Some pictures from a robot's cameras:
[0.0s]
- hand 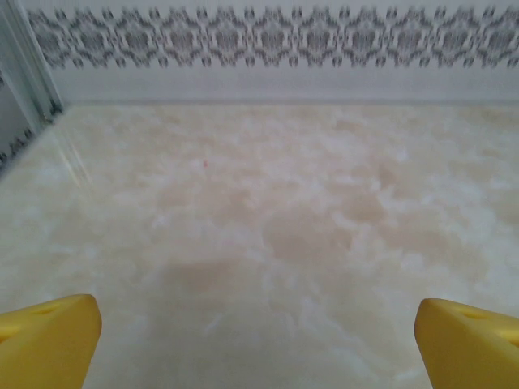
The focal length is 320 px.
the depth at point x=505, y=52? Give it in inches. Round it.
Around 17 in.
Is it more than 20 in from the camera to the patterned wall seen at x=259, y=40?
Nope.
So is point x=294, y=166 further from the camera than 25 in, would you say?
Nope.
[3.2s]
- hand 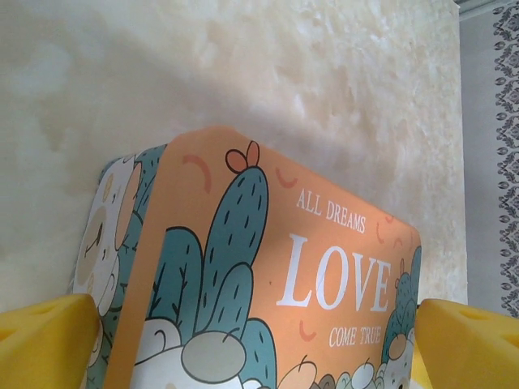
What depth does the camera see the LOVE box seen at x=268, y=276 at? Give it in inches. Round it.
Around 4 in.
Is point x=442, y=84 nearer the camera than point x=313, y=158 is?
Nope.
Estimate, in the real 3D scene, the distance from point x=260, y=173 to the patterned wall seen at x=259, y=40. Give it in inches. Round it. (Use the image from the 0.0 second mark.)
Around 8 in.
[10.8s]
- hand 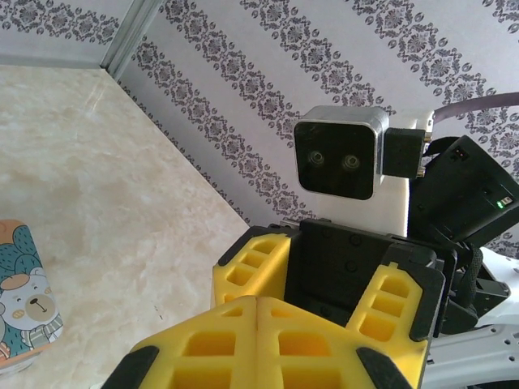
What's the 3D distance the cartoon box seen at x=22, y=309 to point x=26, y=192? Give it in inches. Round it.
Around 8 in.
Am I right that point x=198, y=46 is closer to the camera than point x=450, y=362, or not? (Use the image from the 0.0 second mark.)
Nope.
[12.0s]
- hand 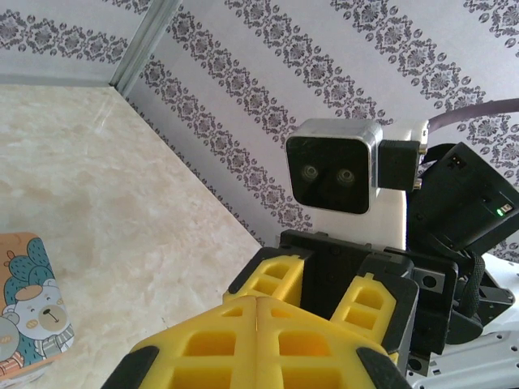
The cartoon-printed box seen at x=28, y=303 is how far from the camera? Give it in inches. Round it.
Around 11 in.
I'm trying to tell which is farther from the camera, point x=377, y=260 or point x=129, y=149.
Point x=129, y=149.
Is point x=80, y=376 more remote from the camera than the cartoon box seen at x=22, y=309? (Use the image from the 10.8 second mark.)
Yep.
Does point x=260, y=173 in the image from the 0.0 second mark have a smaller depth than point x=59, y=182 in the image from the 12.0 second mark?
Yep.
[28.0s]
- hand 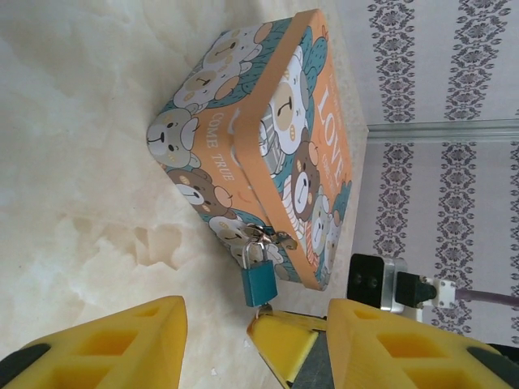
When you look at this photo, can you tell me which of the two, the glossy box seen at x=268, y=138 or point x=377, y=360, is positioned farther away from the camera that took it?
The glossy box seen at x=268, y=138.
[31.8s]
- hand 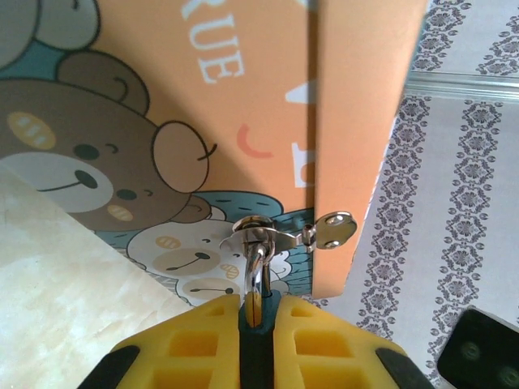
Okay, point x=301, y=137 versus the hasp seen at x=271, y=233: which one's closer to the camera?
Point x=301, y=137.
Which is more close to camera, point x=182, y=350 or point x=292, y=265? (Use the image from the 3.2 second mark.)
Point x=182, y=350.
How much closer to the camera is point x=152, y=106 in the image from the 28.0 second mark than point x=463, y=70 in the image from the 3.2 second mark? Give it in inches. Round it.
16 in.
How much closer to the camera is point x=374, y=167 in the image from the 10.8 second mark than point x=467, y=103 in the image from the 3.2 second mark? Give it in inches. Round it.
17 in.
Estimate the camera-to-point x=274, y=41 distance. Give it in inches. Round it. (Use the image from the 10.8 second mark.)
Around 25 in.
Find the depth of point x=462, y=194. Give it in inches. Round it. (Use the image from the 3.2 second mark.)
Around 21 in.
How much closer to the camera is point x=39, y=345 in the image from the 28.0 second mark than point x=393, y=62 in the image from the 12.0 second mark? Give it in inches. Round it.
21 in.
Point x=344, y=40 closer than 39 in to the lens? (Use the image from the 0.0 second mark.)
Yep.
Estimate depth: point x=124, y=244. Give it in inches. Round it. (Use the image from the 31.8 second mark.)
Around 4 in.
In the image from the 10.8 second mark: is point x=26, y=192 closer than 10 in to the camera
Nope.
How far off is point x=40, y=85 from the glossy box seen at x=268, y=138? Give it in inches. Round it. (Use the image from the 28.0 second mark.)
Around 4 in.
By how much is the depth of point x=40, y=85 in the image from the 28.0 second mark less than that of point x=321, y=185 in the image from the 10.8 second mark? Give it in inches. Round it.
2 in.
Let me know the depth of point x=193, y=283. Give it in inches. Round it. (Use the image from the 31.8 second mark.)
Around 5 in.
